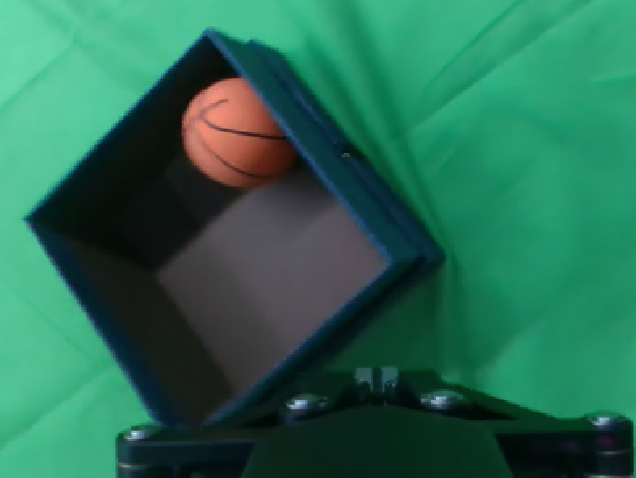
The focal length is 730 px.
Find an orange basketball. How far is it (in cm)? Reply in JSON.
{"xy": [241, 152], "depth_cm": 36.6}
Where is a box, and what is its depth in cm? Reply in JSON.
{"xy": [226, 278], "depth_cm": 42.9}
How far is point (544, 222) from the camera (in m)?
0.38
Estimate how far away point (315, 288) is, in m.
0.41
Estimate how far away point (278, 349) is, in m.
0.42
